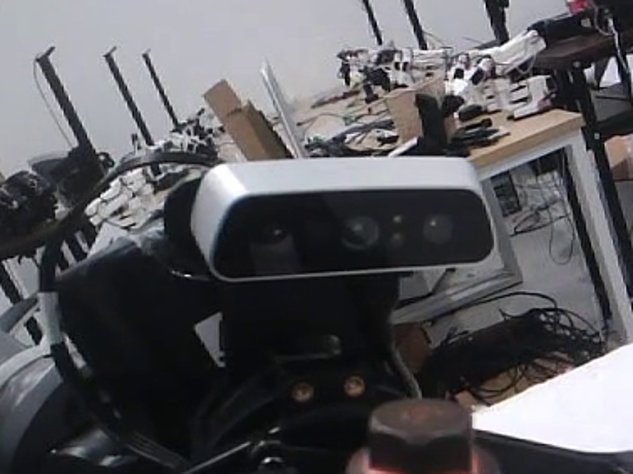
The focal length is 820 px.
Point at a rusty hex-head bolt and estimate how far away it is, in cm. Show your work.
Position in the image: (421, 439)
Edge pixels: (369, 443), (473, 443)
Span in pixels = 473 - 369 = 104 px
Real span: about 1.4 cm
Distance from the camera = focal length * real span / span in pixels = 820 * 1.4 / 104 = 11.0 cm
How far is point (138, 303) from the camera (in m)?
0.252
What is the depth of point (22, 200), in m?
2.698
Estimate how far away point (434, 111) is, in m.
1.917
